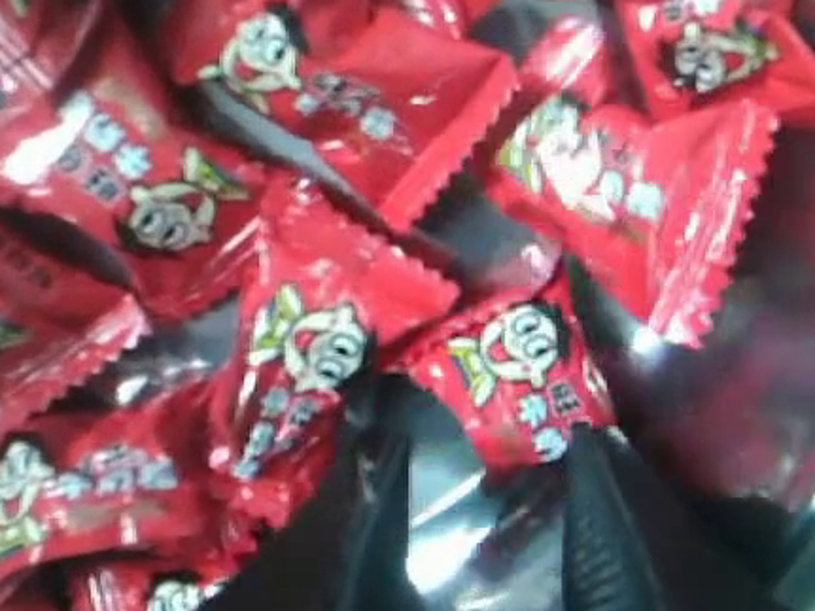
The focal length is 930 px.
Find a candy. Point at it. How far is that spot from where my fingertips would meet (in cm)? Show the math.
Where the fingertips would meet: pixel (494, 493), depth ~ 12.0 cm
Candy: pixel (99, 157), depth ~ 11.5 cm
Ahead = object depth - fingertip depth = 11.5 - 12.0 = -0.5 cm
Right of the fingertips ~ -4.8 cm
Down from the fingertips ~ -4.3 cm
Straight-line distance = sqrt(ahead**2 + right**2 + down**2) = sqrt((-0.5)**2 + (-4.8)**2 + (-4.3)**2) = 6.5 cm
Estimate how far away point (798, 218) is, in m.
0.117
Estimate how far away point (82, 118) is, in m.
0.114
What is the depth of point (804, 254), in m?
0.116
